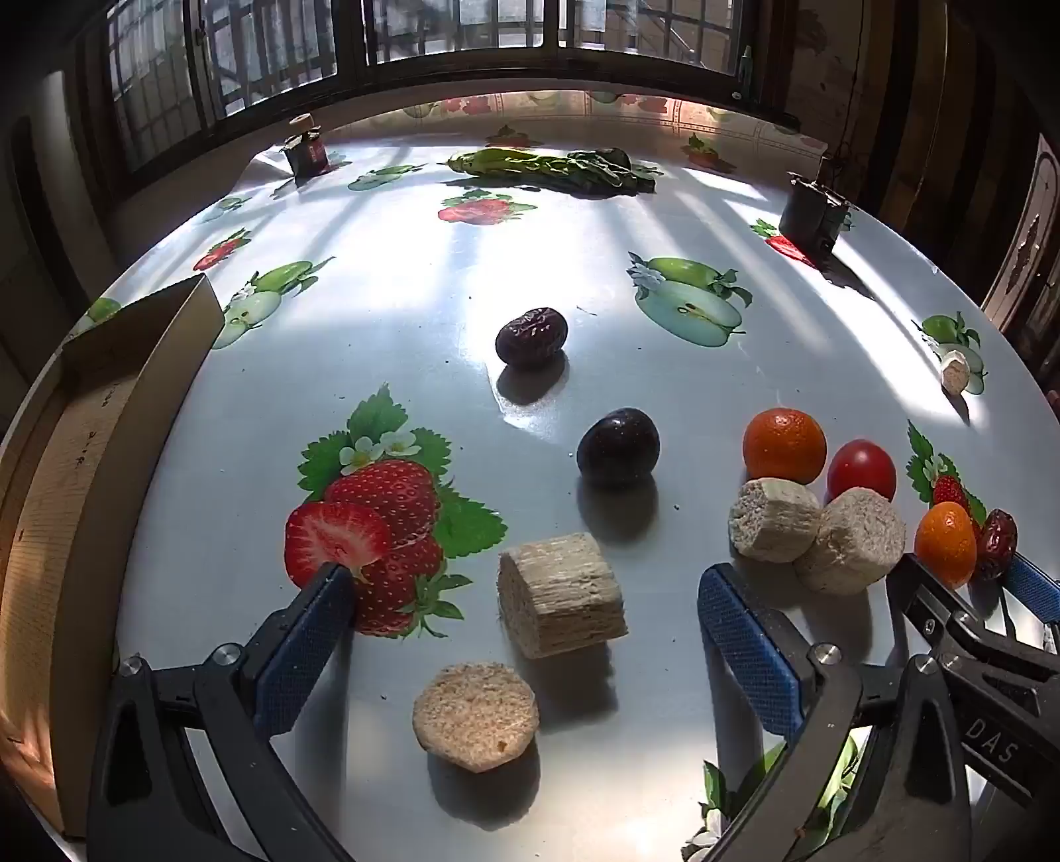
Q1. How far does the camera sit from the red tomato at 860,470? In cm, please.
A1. 10.6

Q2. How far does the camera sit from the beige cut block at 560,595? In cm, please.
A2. 8.2

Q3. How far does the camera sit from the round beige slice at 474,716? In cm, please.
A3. 7.3

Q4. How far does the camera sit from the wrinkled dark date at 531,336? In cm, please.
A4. 14.8

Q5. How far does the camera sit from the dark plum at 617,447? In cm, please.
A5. 11.7

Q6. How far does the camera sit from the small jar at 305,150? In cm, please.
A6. 39.0

